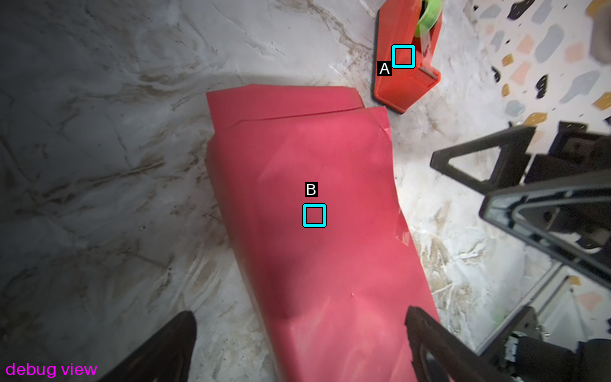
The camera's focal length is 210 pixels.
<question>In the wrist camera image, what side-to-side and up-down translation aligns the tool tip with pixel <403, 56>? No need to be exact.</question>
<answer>I'd say 13 cm right and 12 cm up.</answer>
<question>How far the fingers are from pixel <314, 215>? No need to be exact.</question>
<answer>The gap is 7 cm.</answer>
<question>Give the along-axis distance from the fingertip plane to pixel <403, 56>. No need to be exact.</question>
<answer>Approximately 26 cm.</answer>
